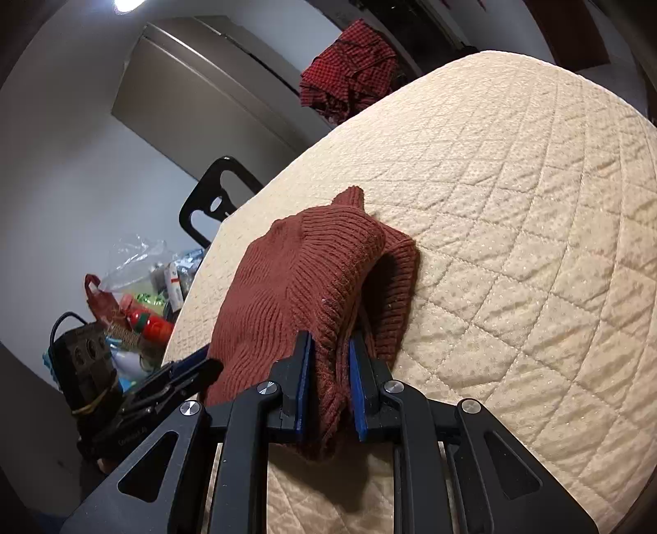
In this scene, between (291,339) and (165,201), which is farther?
(165,201)

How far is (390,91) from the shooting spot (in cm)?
80.6

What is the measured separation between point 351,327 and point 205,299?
45.1 cm

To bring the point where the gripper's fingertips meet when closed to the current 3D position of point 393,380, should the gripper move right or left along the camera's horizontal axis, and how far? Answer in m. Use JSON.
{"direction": "right", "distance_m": 0.023}

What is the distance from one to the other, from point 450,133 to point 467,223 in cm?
12.8

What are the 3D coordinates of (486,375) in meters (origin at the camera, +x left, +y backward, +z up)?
(-0.072, -0.089, -0.045)

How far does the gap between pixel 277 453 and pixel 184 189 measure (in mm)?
1477

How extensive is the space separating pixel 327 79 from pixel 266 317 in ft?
3.527

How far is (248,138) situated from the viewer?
3.452 ft

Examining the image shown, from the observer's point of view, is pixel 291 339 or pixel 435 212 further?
pixel 435 212

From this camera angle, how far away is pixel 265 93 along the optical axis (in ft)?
3.163

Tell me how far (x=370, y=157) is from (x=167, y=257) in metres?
0.665

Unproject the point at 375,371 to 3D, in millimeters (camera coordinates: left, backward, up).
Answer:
(-19, -89, -36)

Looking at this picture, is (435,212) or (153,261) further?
(153,261)

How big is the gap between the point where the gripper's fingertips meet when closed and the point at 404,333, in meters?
0.044

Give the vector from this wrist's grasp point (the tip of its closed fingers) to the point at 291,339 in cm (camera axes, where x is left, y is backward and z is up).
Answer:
(1.9, 0.3, 0.3)

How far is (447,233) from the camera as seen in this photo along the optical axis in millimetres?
148

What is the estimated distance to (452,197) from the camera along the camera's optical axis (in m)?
0.158

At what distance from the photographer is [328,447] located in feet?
0.279

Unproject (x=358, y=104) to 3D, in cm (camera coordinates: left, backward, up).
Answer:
(-13.4, -87.2, 72.0)

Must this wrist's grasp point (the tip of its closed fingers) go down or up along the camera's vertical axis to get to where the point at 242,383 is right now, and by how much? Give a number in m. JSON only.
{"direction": "down", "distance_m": 0.027}

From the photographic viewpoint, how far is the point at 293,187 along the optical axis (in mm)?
442

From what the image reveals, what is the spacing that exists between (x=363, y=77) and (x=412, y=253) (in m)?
1.009

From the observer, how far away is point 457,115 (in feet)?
0.675

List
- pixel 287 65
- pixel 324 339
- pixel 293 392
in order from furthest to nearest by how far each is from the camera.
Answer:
pixel 287 65
pixel 324 339
pixel 293 392

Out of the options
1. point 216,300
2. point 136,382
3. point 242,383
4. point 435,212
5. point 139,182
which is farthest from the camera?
point 139,182

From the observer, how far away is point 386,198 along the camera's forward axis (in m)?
0.216
